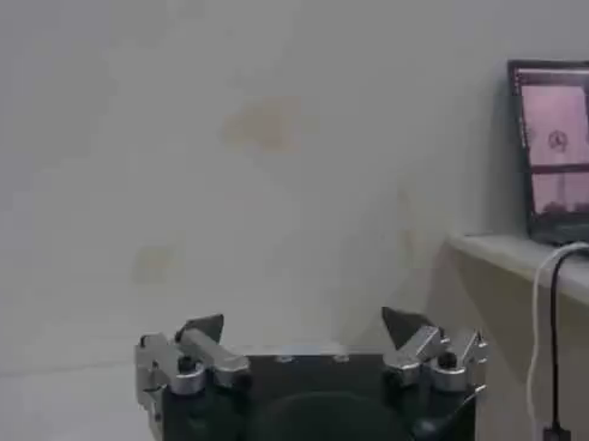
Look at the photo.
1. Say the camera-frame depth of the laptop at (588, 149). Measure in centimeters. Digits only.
60.2
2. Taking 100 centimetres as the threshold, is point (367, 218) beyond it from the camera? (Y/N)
N
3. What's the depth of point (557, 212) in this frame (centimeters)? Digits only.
58.8
